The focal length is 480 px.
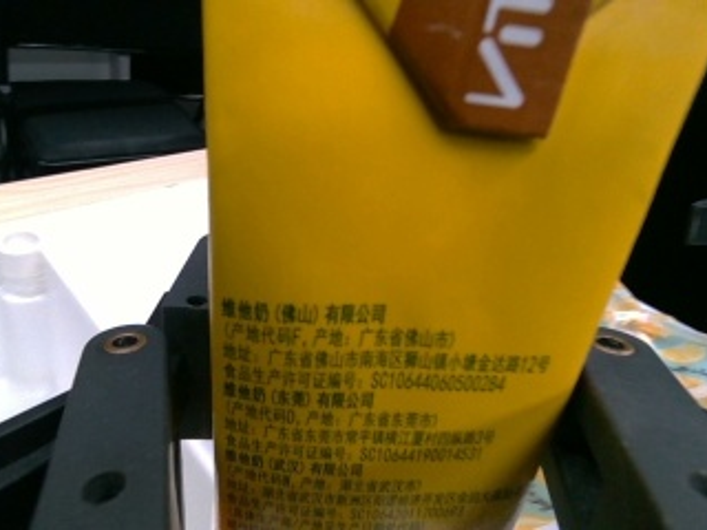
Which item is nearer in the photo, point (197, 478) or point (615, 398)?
point (615, 398)

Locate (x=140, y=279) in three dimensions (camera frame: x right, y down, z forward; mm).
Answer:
(-141, 10, 306)

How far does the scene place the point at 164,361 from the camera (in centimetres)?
7.0

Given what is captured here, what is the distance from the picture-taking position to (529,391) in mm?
67

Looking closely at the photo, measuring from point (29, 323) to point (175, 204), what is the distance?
0.208m

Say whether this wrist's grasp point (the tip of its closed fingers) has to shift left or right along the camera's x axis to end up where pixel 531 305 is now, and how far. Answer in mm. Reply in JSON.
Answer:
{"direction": "right", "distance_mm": 22}

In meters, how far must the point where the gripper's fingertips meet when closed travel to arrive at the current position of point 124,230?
0.289

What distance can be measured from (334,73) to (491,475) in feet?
0.202

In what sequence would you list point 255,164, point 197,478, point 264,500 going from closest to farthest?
point 255,164
point 264,500
point 197,478

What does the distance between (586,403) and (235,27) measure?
0.218 ft

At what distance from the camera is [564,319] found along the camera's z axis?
0.206 feet

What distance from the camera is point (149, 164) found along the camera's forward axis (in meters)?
0.468

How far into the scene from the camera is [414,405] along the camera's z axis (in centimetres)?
6.6

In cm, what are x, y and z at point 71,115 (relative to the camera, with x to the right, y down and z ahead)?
(-59.7, -31.6, 96.2)

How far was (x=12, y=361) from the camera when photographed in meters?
0.208

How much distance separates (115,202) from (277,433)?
36.2 cm

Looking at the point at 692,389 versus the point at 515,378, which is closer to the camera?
the point at 515,378

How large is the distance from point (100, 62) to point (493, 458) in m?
1.797

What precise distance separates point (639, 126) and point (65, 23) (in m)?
0.985

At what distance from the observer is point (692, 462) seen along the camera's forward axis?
58mm

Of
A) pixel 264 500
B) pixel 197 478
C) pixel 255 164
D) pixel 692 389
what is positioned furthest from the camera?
pixel 692 389

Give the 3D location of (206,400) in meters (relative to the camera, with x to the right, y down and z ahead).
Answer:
(-0.027, 0.024, 0.084)

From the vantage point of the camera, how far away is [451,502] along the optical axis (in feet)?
0.244

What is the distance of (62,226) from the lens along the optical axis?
0.331 m

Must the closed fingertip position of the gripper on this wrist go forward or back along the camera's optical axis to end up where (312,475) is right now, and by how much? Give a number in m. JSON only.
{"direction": "back", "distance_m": 0.042}

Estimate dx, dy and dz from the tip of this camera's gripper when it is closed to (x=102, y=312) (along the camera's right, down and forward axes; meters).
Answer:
(-0.094, 0.016, 0.059)

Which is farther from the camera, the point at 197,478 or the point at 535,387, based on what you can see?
the point at 197,478
